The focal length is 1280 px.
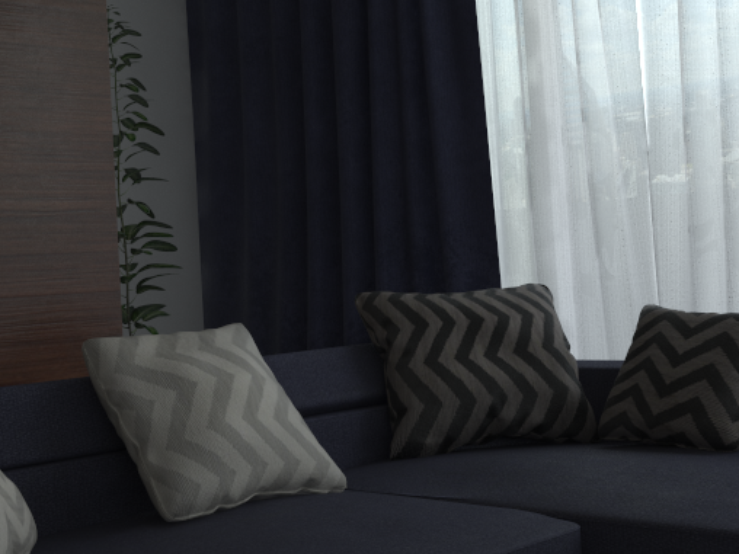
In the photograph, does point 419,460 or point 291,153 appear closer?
point 419,460

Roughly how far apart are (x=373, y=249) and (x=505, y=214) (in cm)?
64

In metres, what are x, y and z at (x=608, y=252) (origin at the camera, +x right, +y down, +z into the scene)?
(0.79, -0.08, 4.24)

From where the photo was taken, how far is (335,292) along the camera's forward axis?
200 inches

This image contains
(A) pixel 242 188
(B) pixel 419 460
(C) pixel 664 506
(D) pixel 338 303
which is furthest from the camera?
(A) pixel 242 188

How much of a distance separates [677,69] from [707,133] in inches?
9.7

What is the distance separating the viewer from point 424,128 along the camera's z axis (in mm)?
4737

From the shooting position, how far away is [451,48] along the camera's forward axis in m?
4.62

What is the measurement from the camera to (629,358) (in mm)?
3355

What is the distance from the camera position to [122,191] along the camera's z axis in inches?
209

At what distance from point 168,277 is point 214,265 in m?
0.21

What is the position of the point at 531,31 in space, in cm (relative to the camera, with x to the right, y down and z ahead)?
(56, -85, 441)

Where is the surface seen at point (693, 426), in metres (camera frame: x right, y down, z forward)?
(0.77, 0.35, 3.11)

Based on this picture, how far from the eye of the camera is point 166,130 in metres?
5.49

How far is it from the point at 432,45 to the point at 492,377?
165 centimetres

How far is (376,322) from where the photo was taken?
350 cm

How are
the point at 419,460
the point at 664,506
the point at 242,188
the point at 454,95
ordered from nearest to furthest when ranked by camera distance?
1. the point at 664,506
2. the point at 419,460
3. the point at 454,95
4. the point at 242,188

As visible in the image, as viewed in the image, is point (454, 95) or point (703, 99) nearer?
point (703, 99)

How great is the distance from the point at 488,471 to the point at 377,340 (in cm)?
62

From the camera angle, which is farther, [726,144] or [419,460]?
[726,144]

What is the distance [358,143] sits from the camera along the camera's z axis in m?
4.91

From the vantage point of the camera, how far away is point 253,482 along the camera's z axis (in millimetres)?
2727

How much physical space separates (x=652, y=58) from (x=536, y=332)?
3.72ft
